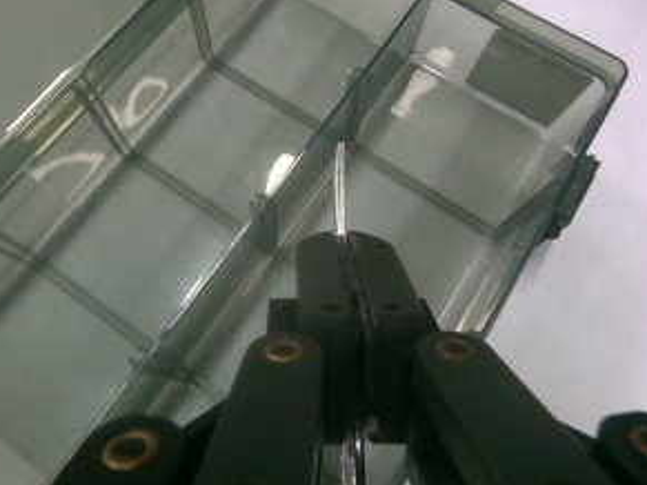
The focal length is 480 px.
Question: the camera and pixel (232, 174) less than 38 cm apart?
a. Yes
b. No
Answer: a. Yes

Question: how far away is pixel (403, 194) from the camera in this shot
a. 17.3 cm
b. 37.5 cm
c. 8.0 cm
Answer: a. 17.3 cm

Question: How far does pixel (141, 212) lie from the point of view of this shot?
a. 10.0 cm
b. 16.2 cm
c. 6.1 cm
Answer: b. 16.2 cm

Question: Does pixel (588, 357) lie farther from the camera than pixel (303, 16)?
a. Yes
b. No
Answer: b. No

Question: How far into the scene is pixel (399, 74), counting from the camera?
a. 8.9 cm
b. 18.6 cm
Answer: b. 18.6 cm

